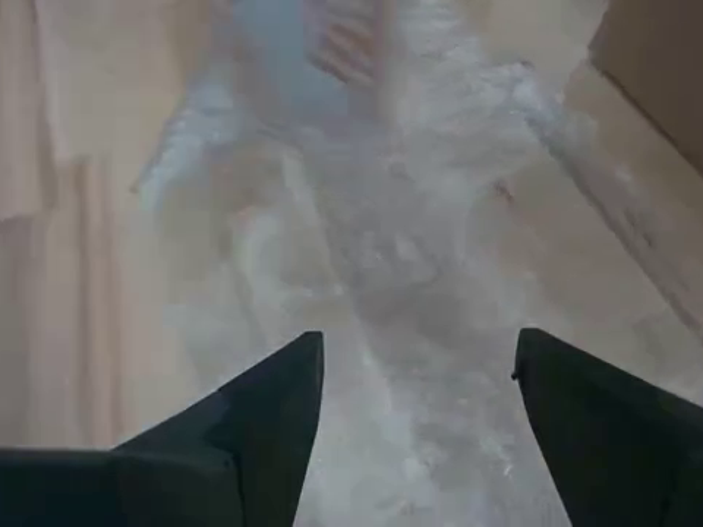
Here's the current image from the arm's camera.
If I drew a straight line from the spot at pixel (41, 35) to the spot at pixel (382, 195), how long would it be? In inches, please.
12.1 inches
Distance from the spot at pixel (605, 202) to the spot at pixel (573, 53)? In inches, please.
6.5 inches
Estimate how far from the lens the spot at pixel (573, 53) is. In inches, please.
15.7 inches
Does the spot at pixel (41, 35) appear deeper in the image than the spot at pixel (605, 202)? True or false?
true
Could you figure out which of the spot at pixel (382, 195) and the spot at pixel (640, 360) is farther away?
the spot at pixel (382, 195)
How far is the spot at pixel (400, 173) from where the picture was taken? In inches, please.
12.6 inches
